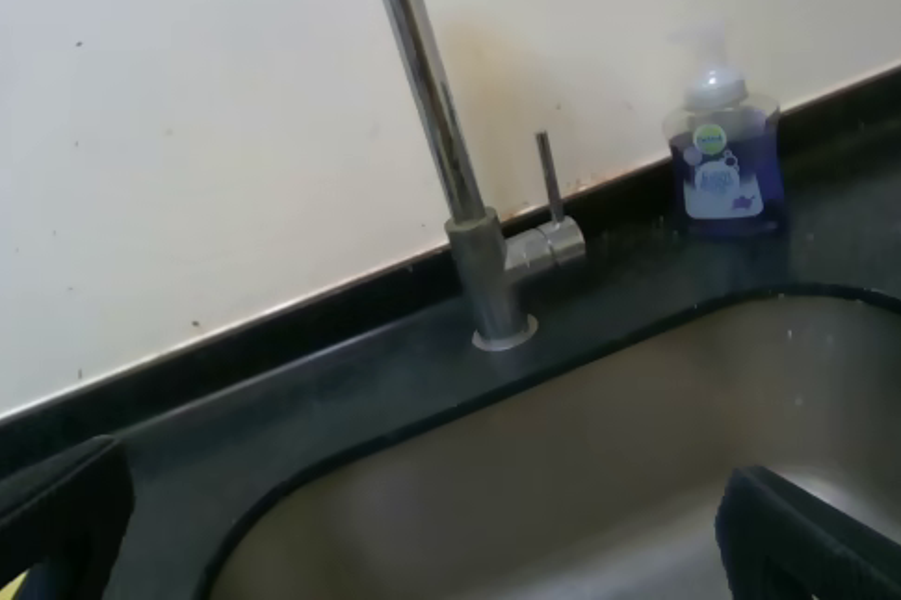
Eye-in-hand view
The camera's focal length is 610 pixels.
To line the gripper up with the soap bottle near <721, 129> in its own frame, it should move 0.215 meters to the right and 0.045 meters down.
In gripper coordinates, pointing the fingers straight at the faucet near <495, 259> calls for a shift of 0.042 meters to the right and 0.114 meters down.
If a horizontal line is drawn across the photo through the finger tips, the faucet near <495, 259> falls above it.
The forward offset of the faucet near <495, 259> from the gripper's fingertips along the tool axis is 0.303 meters.
